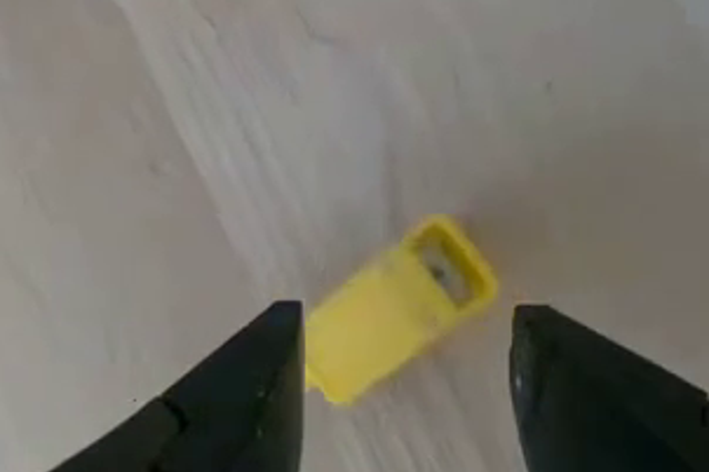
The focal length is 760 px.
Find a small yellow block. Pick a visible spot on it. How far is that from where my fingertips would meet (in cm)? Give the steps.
Where the fingertips would meet: pixel (400, 326), depth ≈ 11.0 cm
Small yellow block: pixel (426, 287), depth ≈ 13.2 cm
Forward = object depth - fingertip depth = 13.2 - 11.0 = 2.2 cm
Right of the fingertips ≈ 0.6 cm
Down from the fingertips ≈ -0.3 cm
Straight-line distance = √(forward² + right² + down²) = √(2.2² + 0.6² + (-0.3)²) = 2.3 cm
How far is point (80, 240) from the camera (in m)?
0.16
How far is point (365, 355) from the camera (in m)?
0.14
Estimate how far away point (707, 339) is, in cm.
12.6
